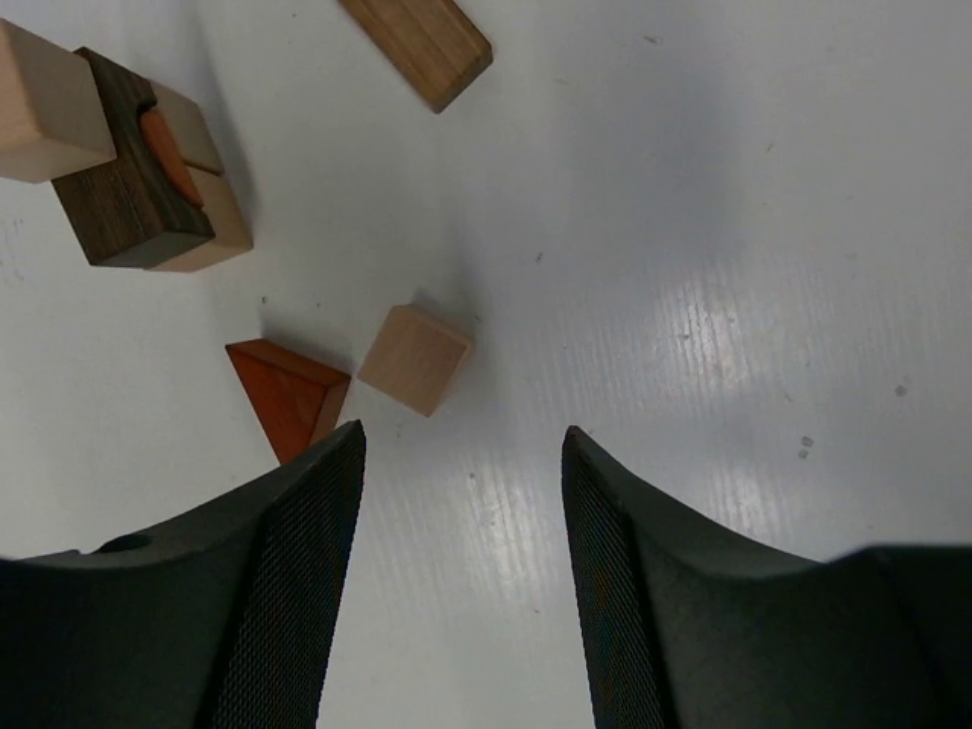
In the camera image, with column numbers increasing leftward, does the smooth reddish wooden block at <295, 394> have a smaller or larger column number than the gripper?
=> larger
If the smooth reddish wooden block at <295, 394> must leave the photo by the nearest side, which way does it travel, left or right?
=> left
